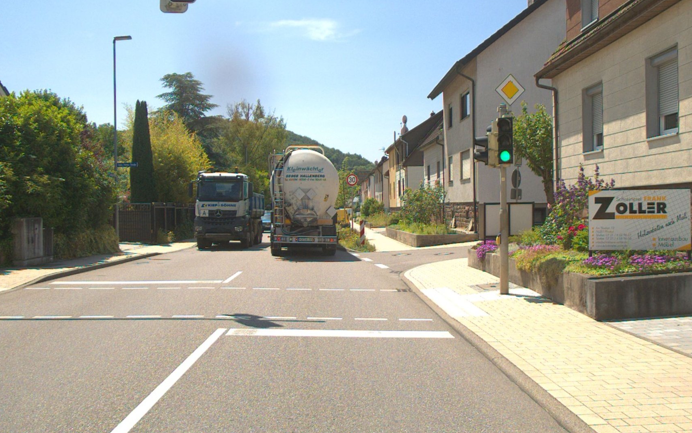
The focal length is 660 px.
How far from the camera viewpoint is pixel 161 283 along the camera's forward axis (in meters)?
14.9

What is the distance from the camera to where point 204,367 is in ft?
22.0

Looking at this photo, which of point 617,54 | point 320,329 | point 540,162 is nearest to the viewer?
point 320,329

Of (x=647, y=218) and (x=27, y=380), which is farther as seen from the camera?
(x=647, y=218)

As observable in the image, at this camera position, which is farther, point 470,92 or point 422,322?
point 470,92

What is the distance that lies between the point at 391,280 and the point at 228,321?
7.11 meters

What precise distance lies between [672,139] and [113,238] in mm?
20430

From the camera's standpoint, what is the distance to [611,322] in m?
9.03

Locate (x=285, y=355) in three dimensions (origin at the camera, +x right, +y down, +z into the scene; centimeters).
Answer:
(-66, 146, 722)

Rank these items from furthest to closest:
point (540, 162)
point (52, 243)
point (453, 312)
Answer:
point (540, 162)
point (52, 243)
point (453, 312)

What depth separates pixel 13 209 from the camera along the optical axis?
18094 mm

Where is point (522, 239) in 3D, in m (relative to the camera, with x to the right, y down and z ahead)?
(4.48, 0.55, 16.66)

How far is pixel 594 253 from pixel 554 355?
4.63m

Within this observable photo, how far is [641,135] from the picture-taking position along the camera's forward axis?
43.5ft

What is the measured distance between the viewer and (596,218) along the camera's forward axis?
10427 mm

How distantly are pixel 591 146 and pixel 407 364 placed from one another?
1123cm

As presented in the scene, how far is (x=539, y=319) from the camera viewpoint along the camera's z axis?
370 inches

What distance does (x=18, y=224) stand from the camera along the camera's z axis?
58.3 ft

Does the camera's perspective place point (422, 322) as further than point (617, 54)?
No

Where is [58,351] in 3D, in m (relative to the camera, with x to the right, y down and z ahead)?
(-3.33, 1.48, 7.60)

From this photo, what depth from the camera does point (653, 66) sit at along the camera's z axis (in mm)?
12928

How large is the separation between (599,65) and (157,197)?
2489cm

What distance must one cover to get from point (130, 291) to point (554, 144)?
11.8 m
